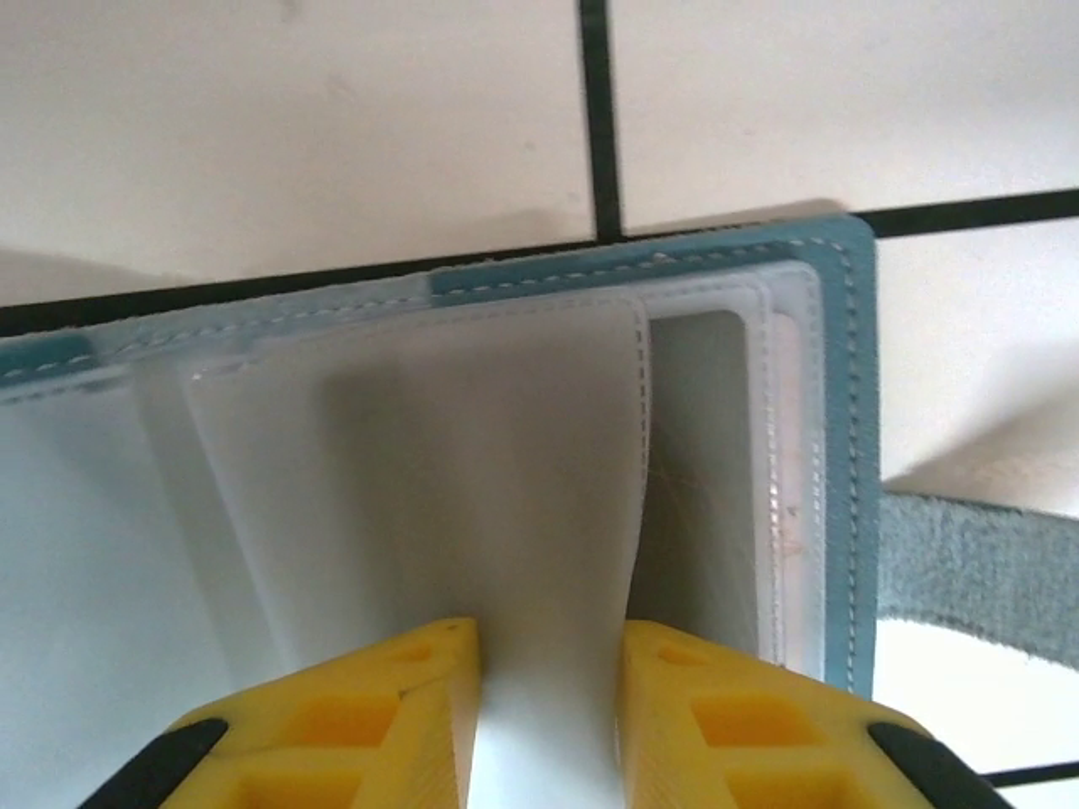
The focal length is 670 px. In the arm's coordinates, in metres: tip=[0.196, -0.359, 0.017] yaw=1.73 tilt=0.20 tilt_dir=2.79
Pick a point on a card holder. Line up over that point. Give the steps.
Card holder: pixel (852, 422)
Going straight down, the gripper lands at: (546, 651)
Offset right in the image ≈ 0.042 m
Offset up in the image ≈ 0.031 m
Image right, in the arm's axes = (cos(yaw), sin(yaw)) = (cos(1.73), sin(1.73)) = (-0.159, 0.987)
Image up, in the arm's axes = (-sin(yaw), cos(yaw)) = (-0.987, -0.159)
Move = offset right × image right + offset up × image up = 0.042 × (-0.159, 0.987) + 0.031 × (-0.987, -0.159) = (-0.037, 0.037) m
Goal = tip + move = (0.196, -0.359) + (-0.037, 0.037) = (0.159, -0.322) m
Distance to move = √((-0.037)² + 0.037²) = 0.052 m
Lined up before the move (within 0.02 m)? 0.052 ≥ 0.02, so no
